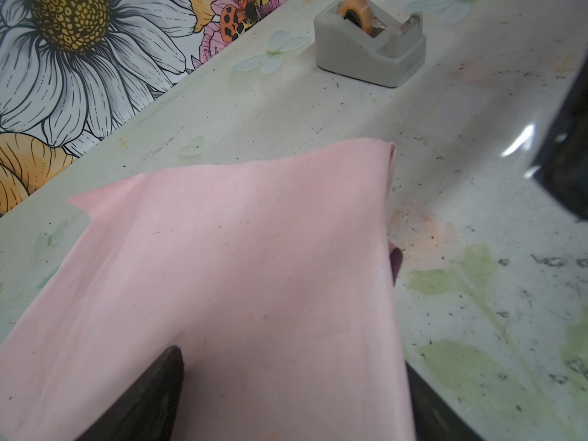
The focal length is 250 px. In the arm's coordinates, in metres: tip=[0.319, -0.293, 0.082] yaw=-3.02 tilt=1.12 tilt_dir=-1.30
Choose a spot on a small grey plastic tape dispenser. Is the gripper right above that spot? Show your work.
Small grey plastic tape dispenser: pixel (370, 49)
Spot straight below the gripper: (278, 363)
Gap right in the picture ≈ 0.088 m
Gap up in the picture ≈ 0.261 m
Picture right, in the arm's axes = (cos(yaw), sin(yaw)) = (cos(-3.02), sin(-3.02)) = (-0.993, -0.121)
Picture up, in the arm's axes = (-sin(yaw), cos(yaw)) = (0.121, -0.993)
Move = gap right · picture right + gap up · picture up = 0.088 · (-0.993, -0.121) + 0.261 · (0.121, -0.993) = (-0.056, -0.270) m
Goal = tip + move = (0.319, -0.293) + (-0.056, -0.270) = (0.263, -0.563) m
Length of the move = √((-0.056)² + (-0.270)²) = 0.276 m
Lined up (within 0.02 m)? 0.276 ≥ 0.02, so no
